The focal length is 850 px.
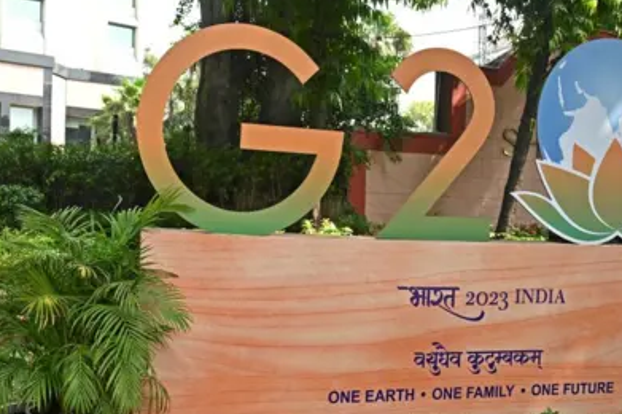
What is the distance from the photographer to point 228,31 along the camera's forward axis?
4435 millimetres

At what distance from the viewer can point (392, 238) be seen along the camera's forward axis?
4.84m

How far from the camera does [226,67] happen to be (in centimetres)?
1129

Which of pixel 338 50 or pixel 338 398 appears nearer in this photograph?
pixel 338 398

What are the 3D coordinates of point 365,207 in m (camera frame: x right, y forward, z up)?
(0.80, 12.54, -0.01)

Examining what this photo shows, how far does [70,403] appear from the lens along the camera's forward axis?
391 cm

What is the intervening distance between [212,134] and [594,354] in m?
7.16

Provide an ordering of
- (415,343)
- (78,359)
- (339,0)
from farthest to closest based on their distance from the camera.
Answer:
1. (339,0)
2. (415,343)
3. (78,359)

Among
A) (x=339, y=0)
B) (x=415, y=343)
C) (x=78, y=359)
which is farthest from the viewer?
(x=339, y=0)

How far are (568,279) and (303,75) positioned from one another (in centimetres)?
208

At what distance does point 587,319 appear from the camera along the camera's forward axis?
206 inches

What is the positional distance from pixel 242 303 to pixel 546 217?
1972 mm

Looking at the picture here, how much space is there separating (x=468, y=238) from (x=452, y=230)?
0.39 ft

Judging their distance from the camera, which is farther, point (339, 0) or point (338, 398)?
point (339, 0)

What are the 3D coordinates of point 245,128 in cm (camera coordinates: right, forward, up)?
(-34, 442, 41)

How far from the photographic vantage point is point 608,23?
11993 mm

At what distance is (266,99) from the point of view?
11210mm

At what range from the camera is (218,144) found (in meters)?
11.4

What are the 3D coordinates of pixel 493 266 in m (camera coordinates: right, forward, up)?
(1.08, 5.01, -0.35)

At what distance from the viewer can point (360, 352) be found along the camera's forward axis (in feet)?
15.3

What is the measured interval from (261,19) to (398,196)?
400 centimetres

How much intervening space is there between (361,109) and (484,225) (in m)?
7.74
